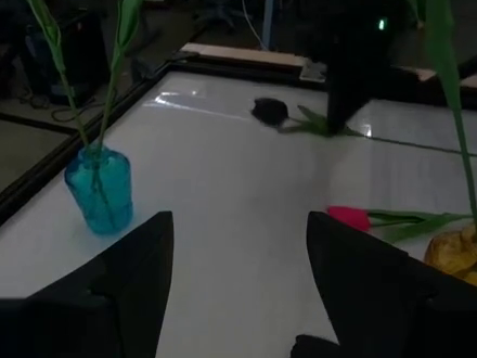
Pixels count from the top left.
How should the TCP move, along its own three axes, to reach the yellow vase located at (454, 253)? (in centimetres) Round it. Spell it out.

eighteen centimetres right, then ten centimetres down, then fourteen centimetres forward

